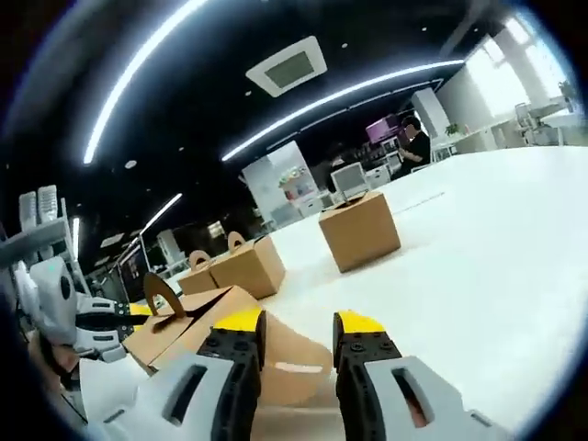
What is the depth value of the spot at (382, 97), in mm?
4288mm.
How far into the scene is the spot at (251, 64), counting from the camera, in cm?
169.5cm.
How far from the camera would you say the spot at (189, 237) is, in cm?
485.4cm.
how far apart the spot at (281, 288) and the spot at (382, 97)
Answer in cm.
588.0cm.
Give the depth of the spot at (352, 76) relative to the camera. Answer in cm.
268.7cm.
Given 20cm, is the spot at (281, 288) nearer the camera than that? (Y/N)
N.
